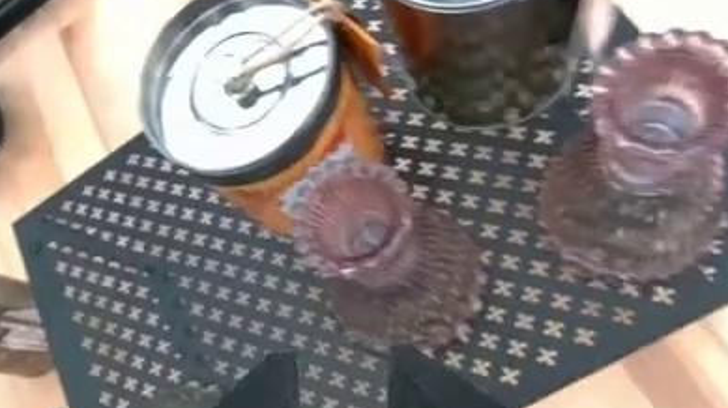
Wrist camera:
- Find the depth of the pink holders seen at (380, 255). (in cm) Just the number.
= 17.9
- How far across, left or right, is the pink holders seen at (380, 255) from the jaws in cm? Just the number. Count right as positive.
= 1.6
